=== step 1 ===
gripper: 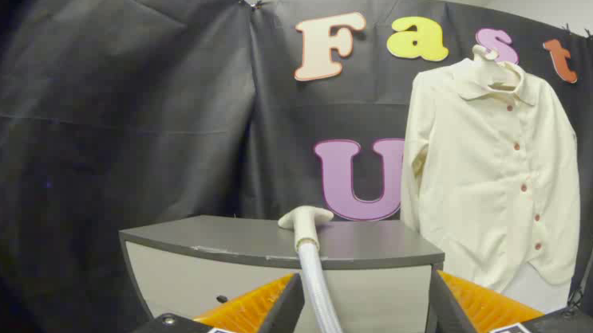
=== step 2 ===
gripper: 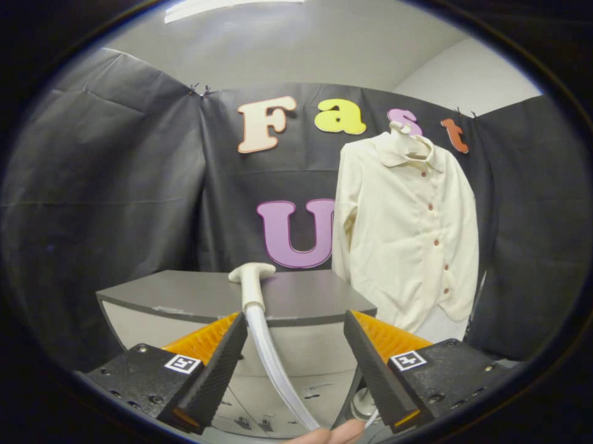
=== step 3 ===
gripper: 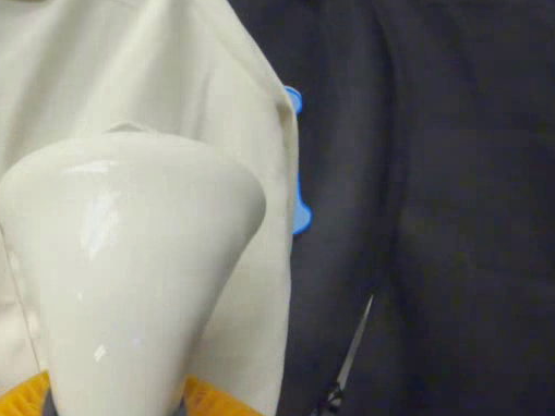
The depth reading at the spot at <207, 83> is 20 centimetres.
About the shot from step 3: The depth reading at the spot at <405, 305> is 77 centimetres.
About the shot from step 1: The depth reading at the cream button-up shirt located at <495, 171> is 39 centimetres.
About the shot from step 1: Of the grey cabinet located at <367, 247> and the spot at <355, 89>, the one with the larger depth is the spot at <355, 89>.
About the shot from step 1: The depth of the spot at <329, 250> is 35 centimetres.
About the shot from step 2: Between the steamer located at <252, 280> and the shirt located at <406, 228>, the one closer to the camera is the steamer.
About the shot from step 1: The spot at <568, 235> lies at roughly 31 centimetres from the camera.
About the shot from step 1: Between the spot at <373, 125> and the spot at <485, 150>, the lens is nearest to the spot at <485, 150>.
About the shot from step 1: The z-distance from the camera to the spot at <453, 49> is 78 centimetres.
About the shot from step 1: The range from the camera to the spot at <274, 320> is 10 centimetres.
